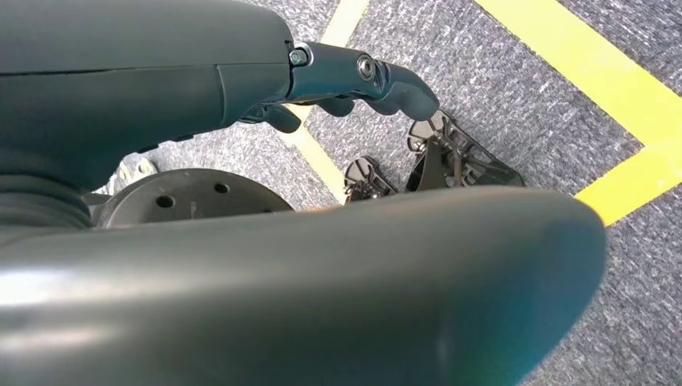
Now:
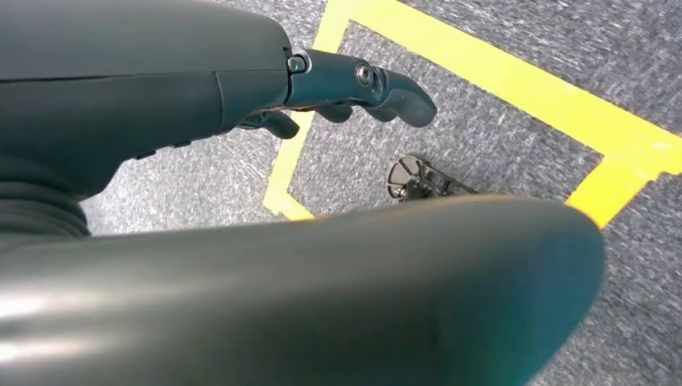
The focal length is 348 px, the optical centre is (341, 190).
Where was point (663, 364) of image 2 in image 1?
[636, 355]
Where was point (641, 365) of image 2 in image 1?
[615, 352]
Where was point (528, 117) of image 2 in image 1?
[574, 90]
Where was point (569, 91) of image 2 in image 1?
[629, 69]
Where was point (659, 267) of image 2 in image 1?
[664, 267]
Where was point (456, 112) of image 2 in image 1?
[496, 71]
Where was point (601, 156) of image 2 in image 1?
[640, 146]
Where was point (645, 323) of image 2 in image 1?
[632, 317]
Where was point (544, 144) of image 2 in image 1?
[583, 122]
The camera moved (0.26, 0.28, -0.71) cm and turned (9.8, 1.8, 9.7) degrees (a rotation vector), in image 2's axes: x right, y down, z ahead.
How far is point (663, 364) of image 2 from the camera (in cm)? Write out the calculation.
Match in image 1: (636, 355)
Lens distortion: small
Without the rotation = (636, 355) rotated by (-9.8, -1.8, -9.7) degrees = (672, 372)
Parallax in x = 672 - 663 = 9 px, too small to triangulate
Depth ≈ 31.0 cm
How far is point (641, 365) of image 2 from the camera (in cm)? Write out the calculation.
Match in image 1: (615, 352)
Lens distortion: small
Without the rotation = (615, 352) rotated by (-9.8, -1.8, -9.7) degrees = (650, 372)
Parallax in x = 650 - 641 = 9 px, too small to triangulate
Depth ≈ 31.8 cm
